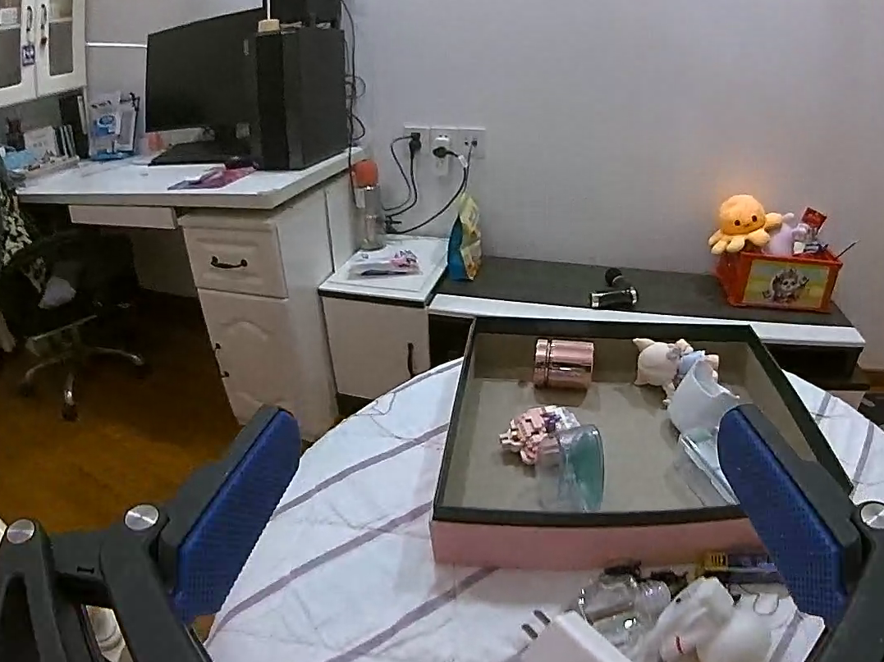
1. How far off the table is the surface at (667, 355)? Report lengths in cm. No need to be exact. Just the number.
4
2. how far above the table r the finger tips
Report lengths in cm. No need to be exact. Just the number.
21
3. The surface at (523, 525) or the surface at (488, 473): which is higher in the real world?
surface at (523, 525)
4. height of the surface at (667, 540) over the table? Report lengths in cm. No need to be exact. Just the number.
3
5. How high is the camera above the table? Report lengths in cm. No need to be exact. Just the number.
29
